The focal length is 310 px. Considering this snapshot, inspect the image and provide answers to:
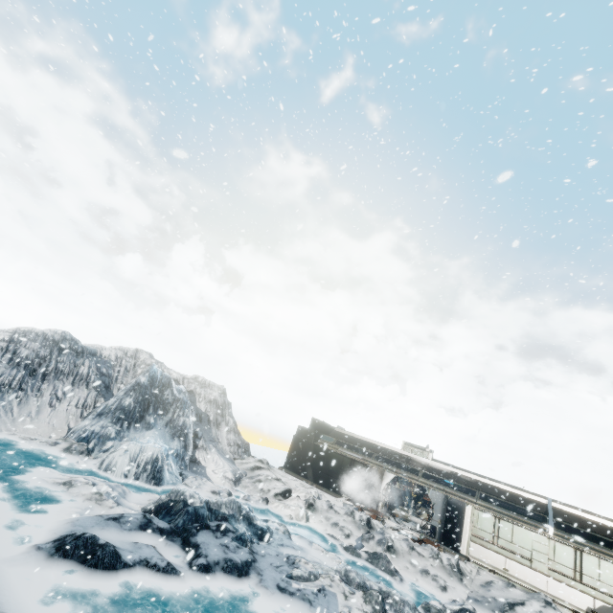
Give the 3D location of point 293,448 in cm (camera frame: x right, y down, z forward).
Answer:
(-113, 1248, 2689)

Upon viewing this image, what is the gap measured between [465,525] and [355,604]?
1252 cm

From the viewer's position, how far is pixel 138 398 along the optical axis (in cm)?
1973

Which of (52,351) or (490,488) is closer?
(52,351)

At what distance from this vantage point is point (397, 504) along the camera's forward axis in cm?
2816

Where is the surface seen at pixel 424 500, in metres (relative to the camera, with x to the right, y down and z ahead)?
(10.55, 17.30, 27.34)

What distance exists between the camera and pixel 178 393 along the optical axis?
23.6m

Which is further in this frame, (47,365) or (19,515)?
(47,365)

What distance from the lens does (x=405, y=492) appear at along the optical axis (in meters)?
27.0

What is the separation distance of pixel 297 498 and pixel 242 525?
24.2ft

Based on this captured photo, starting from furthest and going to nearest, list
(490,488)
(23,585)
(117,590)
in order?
(490,488), (117,590), (23,585)

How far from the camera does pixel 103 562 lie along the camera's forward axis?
25.2 ft

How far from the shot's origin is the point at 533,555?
1667 cm

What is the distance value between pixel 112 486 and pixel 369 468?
17.3 metres

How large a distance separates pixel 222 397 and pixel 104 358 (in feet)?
31.7

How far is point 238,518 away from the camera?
485 inches

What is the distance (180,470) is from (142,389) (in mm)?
6004

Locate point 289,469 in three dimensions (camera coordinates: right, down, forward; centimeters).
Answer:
(-143, 1392, 2612)

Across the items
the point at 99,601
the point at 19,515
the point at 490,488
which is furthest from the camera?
the point at 490,488

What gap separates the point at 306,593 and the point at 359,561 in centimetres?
639

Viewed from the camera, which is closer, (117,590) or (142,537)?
(117,590)

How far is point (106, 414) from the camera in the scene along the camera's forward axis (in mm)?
18109

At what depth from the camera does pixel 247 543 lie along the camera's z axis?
11.0m
